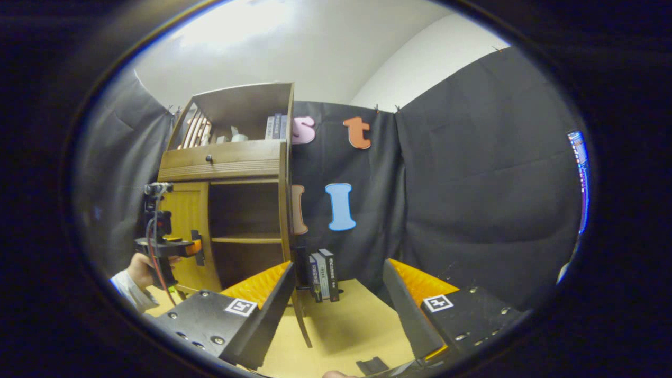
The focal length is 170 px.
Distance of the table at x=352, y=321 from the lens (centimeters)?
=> about 46.4 centimeters
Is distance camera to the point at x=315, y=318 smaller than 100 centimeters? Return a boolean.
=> true
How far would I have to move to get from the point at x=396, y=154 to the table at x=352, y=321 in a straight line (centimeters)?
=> about 119.0 centimeters
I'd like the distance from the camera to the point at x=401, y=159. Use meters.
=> about 1.183 meters
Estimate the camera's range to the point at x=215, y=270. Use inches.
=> about 17.1 inches
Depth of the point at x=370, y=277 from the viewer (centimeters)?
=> about 98.3 centimeters
